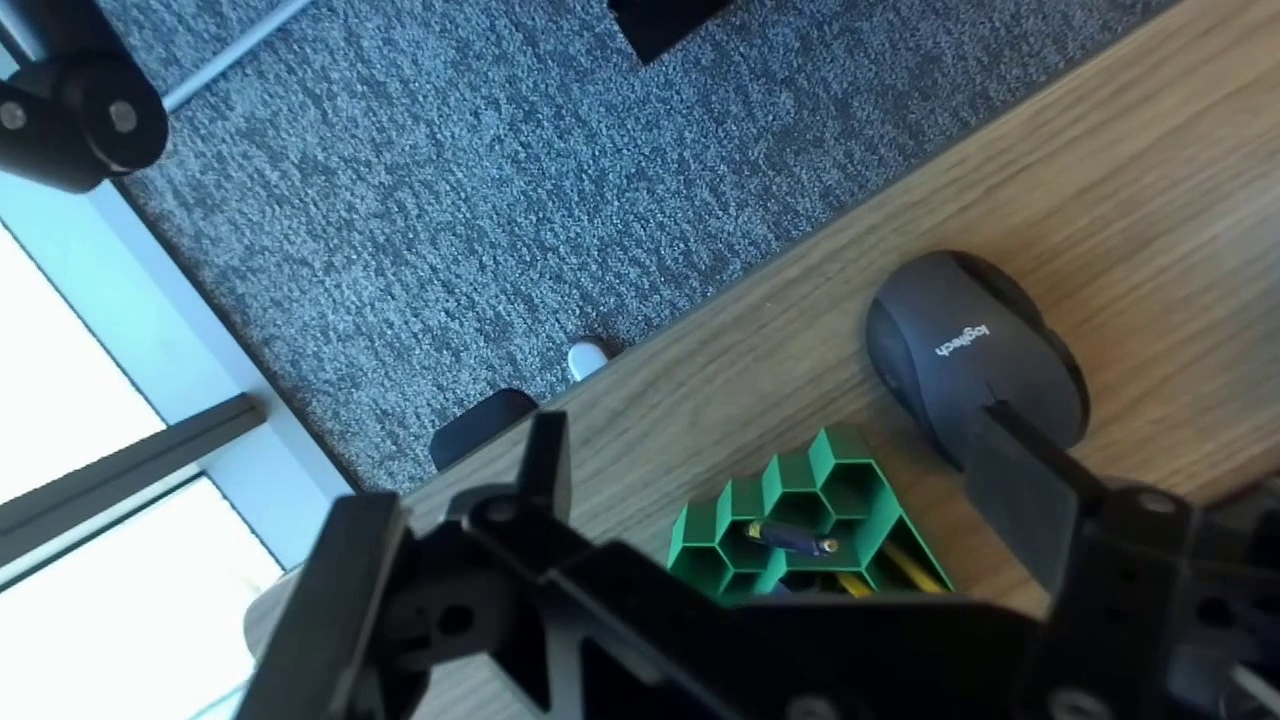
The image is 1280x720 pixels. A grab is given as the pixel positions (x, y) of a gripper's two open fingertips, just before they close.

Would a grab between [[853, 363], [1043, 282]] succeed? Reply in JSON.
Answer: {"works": true}

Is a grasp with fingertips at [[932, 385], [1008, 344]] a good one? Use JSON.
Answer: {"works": false, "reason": "too_narrow"}

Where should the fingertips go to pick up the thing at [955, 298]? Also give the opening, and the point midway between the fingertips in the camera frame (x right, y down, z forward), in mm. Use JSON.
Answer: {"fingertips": [[858, 380], [1074, 340]], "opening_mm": 89, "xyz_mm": [140, 1, 316]}

